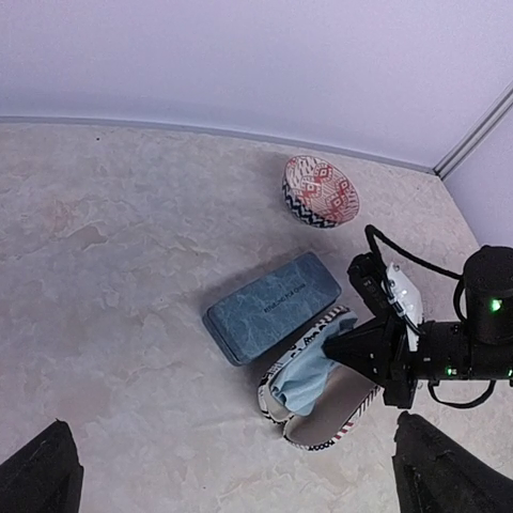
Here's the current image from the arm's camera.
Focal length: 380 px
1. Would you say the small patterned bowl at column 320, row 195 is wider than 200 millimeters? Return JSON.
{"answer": false}
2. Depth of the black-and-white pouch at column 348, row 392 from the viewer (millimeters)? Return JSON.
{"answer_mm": 363}
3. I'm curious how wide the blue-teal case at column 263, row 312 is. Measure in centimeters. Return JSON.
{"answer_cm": 6.5}
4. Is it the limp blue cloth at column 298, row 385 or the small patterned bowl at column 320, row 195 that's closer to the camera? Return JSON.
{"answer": "limp blue cloth"}
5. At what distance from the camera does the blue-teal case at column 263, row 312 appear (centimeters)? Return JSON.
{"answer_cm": 37.9}
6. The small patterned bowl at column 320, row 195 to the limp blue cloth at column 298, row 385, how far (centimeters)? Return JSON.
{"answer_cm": 29.7}
